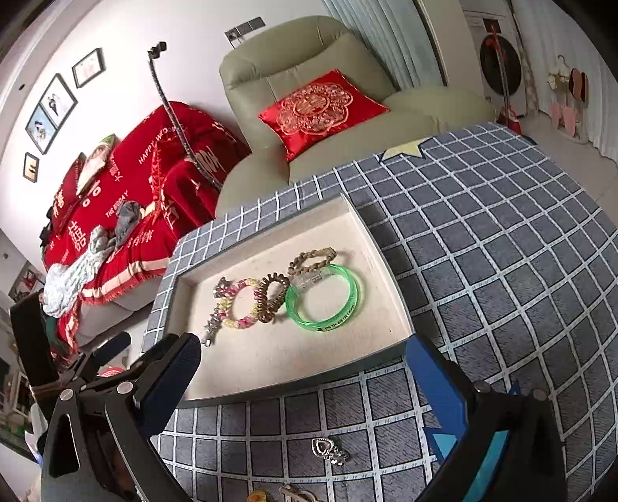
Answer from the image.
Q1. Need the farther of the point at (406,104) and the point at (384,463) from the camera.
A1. point at (406,104)

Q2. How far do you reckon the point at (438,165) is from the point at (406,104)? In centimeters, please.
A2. 58.8

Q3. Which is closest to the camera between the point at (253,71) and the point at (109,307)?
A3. point at (253,71)

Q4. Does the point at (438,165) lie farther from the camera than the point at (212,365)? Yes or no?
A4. yes

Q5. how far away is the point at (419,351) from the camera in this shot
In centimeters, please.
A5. 9.1

